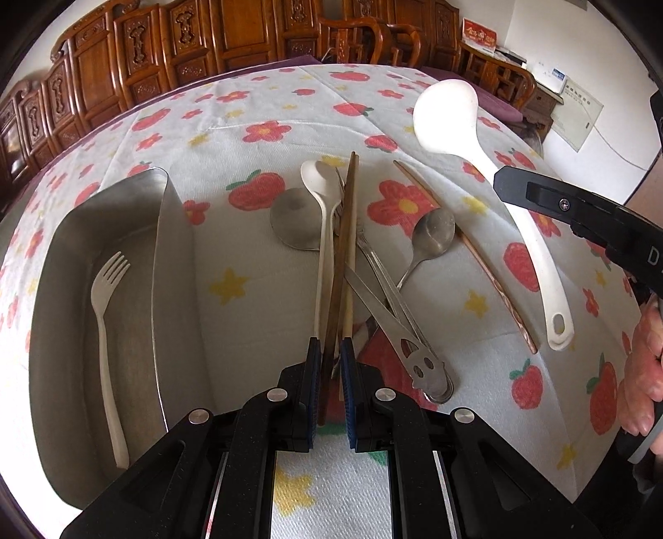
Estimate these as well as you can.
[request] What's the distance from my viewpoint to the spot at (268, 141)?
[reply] 23.6 centimeters.
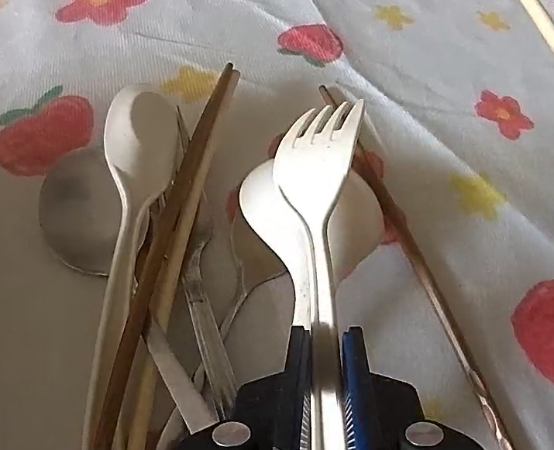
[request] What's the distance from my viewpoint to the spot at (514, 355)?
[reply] 16.2 centimeters.
